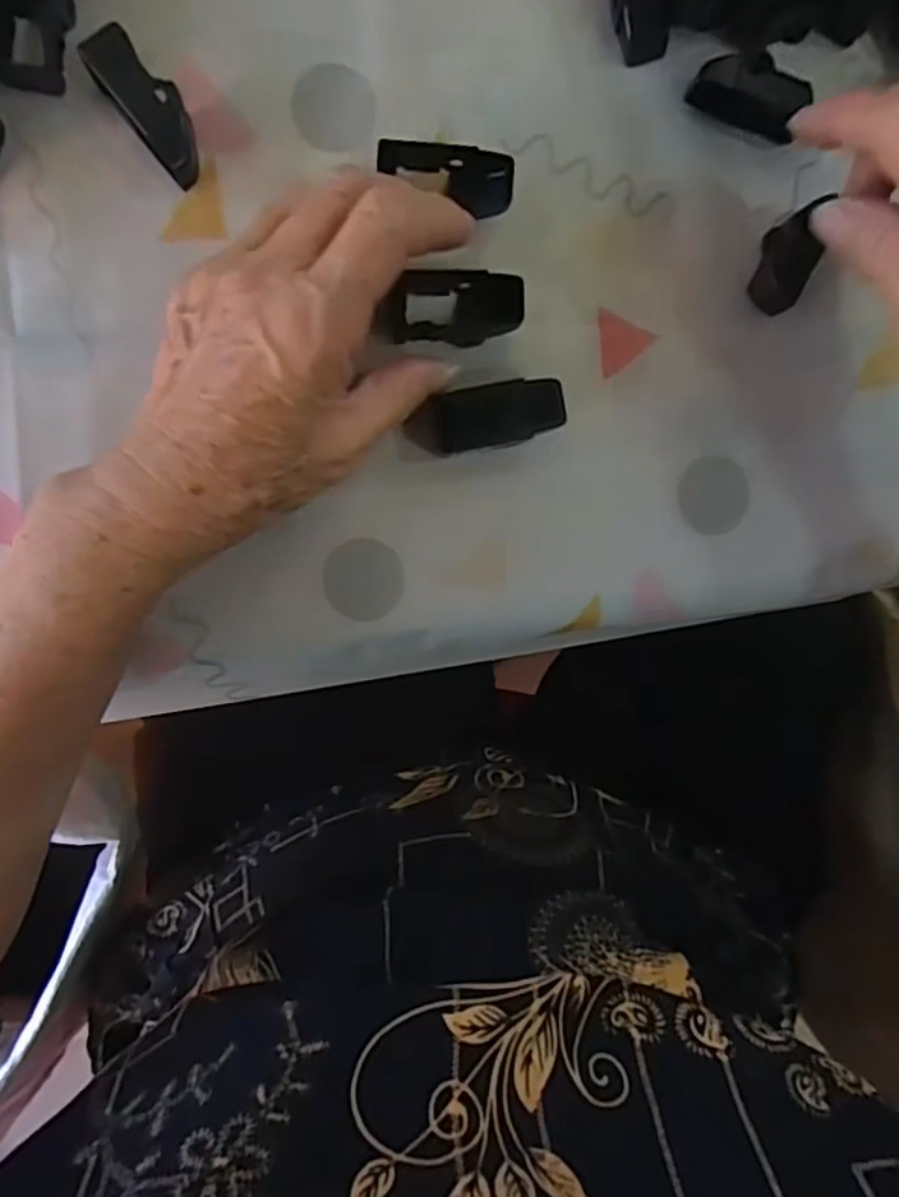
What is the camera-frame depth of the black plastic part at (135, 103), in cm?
26.6
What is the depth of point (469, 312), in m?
0.273
